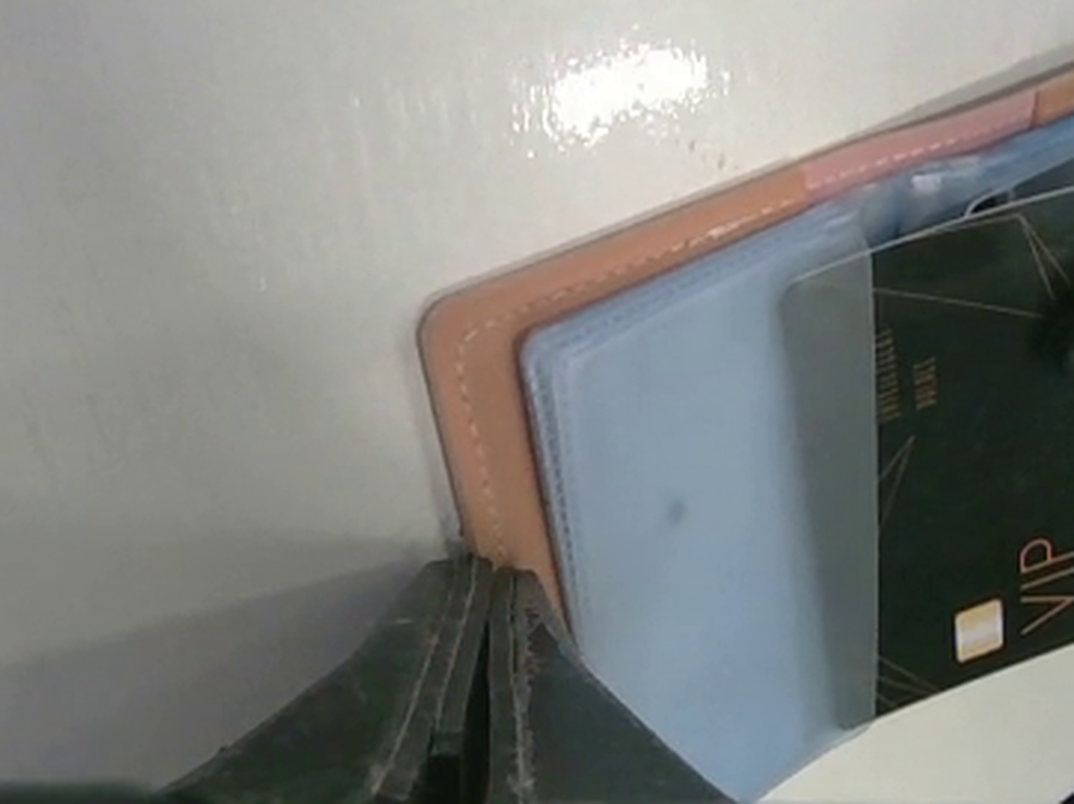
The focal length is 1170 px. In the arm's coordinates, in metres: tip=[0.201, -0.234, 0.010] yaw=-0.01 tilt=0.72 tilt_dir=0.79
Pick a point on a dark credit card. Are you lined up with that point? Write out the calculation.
Dark credit card: pixel (989, 458)
Going straight down, the gripper lands at: (475, 567)
Error right in the picture ≈ 0.080 m
Error up in the picture ≈ 0.004 m
Picture right, in the arm's axes = (cos(yaw), sin(yaw)) = (cos(-0.01), sin(-0.01)) = (1.000, -0.010)
Picture up, in the arm's axes = (-sin(yaw), cos(yaw)) = (0.010, 1.000)
Move = error right * picture right + error up * picture up = 0.080 * (1.000, -0.010) + 0.004 * (0.010, 1.000) = (0.080, 0.003) m
Goal = tip + move = (0.201, -0.234) + (0.080, 0.003) = (0.281, -0.231) m
Distance to move = sqrt(0.080^2 + 0.003^2) = 0.080 m
Lined up (within 0.02 m)? 0.080 >= 0.02, so no
